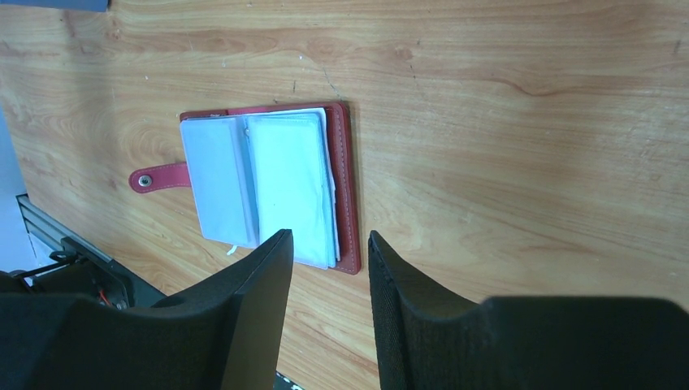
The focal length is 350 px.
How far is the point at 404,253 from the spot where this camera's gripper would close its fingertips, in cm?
6.3

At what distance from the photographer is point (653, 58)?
11.7cm

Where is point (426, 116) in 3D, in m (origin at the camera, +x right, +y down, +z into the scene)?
(0.041, -0.037, 0.167)

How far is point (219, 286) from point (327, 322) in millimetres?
178

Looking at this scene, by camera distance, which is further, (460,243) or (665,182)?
(460,243)

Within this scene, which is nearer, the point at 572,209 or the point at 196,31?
the point at 572,209

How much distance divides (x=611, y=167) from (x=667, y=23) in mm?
49

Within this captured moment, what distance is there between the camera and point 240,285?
0.279 feet

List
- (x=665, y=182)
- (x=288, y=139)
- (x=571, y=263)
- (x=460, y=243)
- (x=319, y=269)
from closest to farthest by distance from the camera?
1. (x=665, y=182)
2. (x=571, y=263)
3. (x=460, y=243)
4. (x=288, y=139)
5. (x=319, y=269)

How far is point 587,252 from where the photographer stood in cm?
14.3

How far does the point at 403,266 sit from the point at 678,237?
0.353ft

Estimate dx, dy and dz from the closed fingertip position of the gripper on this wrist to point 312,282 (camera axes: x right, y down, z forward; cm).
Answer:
(-1.4, 4.3, 9.6)

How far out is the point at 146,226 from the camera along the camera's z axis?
37.4cm

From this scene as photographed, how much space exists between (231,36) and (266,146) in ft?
0.254

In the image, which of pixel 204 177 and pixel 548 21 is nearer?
pixel 548 21

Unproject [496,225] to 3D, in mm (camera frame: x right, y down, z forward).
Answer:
(72, 15, 162)

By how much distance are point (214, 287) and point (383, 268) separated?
45 millimetres

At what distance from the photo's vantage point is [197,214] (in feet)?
1.011

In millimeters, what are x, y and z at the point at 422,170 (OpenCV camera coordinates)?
(41, -11, 175)

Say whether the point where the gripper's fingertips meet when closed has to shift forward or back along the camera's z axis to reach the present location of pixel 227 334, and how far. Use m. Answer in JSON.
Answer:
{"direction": "back", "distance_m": 0.083}

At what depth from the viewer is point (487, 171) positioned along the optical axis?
0.517ft

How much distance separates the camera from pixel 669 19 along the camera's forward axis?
0.113 meters

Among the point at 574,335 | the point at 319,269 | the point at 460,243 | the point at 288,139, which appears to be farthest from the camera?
the point at 319,269

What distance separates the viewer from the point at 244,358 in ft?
0.254

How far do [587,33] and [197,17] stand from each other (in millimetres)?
230

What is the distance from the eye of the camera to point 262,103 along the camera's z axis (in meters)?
0.226

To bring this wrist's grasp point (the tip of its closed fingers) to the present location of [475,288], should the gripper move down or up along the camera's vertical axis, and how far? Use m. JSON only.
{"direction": "down", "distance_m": 0.029}
